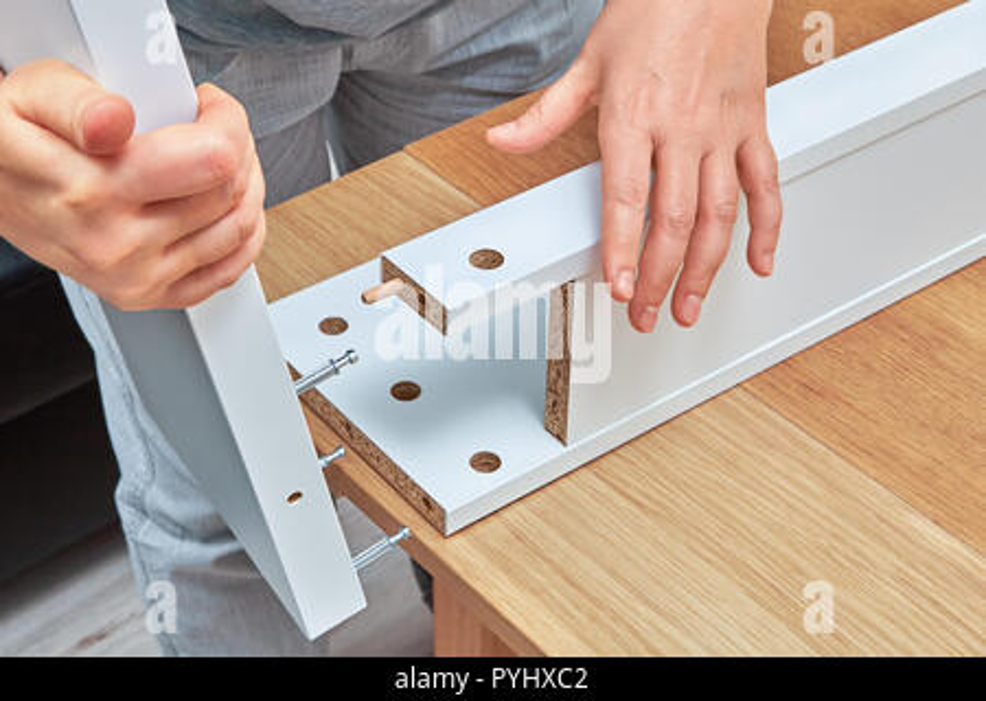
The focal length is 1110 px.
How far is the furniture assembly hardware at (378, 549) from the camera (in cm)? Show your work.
Edge pixels: (353, 566), (410, 529)
Physical size: about 3.6 cm
Size in the image = sqrt((410 - 353)^2 + (566 - 529)^2) = 68 px
Distance = focal length * physical size / size in the image = 1110 * 3.6 / 68 = 58.8 cm
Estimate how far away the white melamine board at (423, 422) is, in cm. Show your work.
Edge pixels: (320, 282), (536, 488)
Physical size: about 16.8 cm
Size in the image = sqrt((536 - 320)^2 + (488 - 282)^2) = 298 px
Distance = focal length * physical size / size in the image = 1110 * 16.8 / 298 = 62.6 cm
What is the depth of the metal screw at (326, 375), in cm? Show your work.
Edge pixels: (294, 388), (357, 353)
Physical size: about 3.8 cm
Size in the image = sqrt((357 - 294)^2 + (388 - 353)^2) = 72 px
Distance = focal length * physical size / size in the image = 1110 * 3.8 / 72 = 58.6 cm
